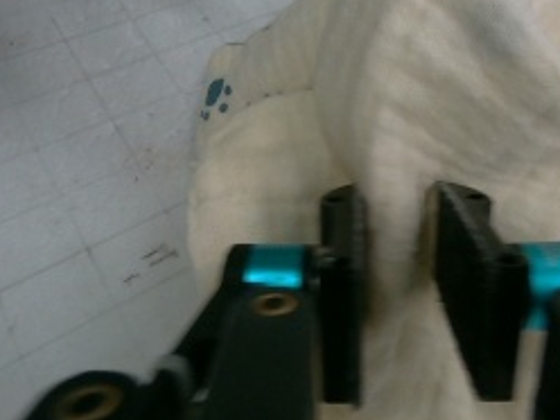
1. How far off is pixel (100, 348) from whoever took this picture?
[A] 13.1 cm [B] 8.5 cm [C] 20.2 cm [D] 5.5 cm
A
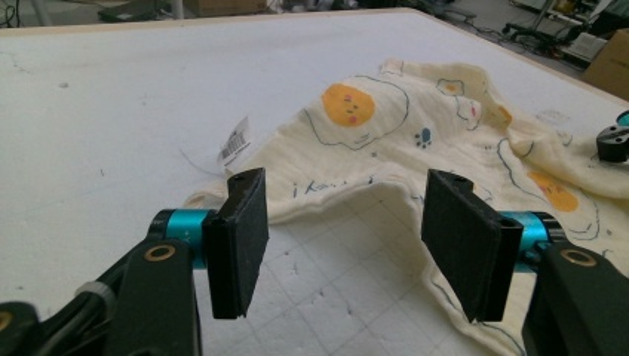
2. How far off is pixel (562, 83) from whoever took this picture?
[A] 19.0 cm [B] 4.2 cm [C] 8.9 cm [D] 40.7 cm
D
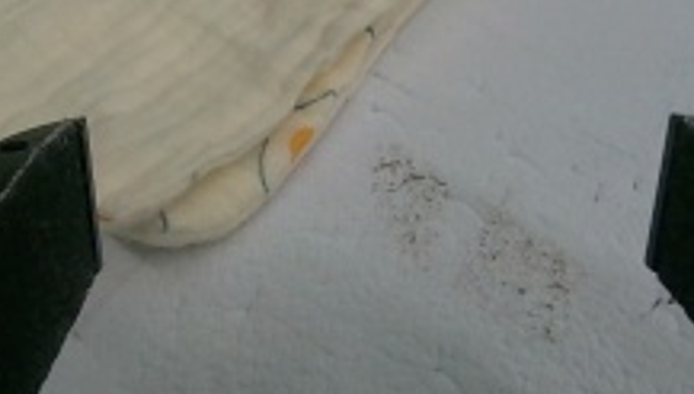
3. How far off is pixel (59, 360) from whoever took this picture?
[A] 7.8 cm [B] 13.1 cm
B
